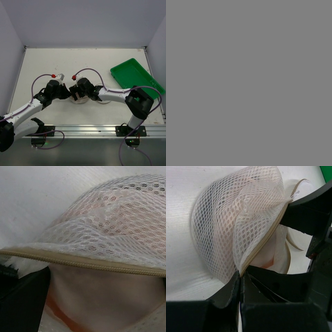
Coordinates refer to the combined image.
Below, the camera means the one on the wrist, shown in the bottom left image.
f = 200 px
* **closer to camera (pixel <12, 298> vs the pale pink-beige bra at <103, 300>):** pixel <12, 298>
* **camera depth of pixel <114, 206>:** 127 mm
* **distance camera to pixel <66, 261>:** 98 mm
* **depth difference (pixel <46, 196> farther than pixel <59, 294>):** 63 mm
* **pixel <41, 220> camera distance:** 213 mm
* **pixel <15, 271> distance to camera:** 120 mm
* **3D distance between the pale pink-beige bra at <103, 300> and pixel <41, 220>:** 115 mm
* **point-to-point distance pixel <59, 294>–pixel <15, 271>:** 41 mm
